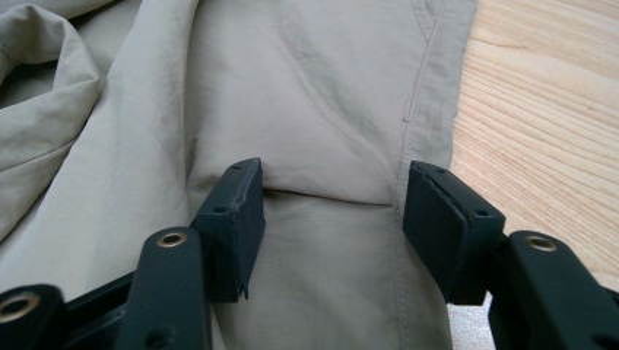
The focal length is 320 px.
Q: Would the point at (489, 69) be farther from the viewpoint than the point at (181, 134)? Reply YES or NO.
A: YES
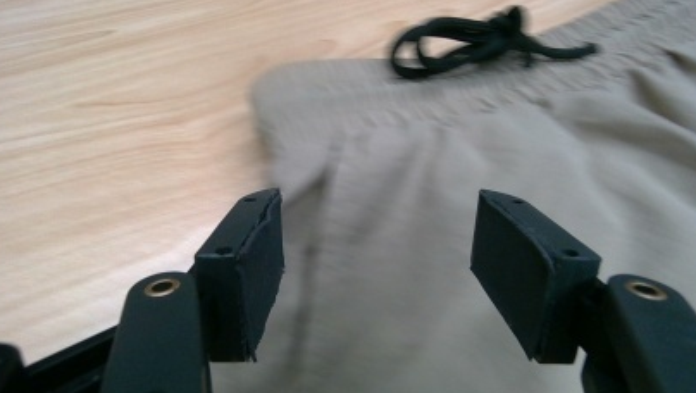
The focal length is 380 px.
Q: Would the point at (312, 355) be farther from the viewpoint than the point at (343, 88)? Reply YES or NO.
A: NO
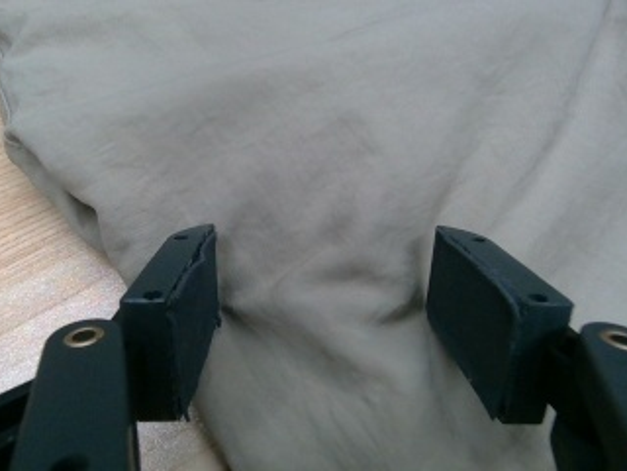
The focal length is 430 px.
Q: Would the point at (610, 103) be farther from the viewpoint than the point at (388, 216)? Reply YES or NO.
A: YES
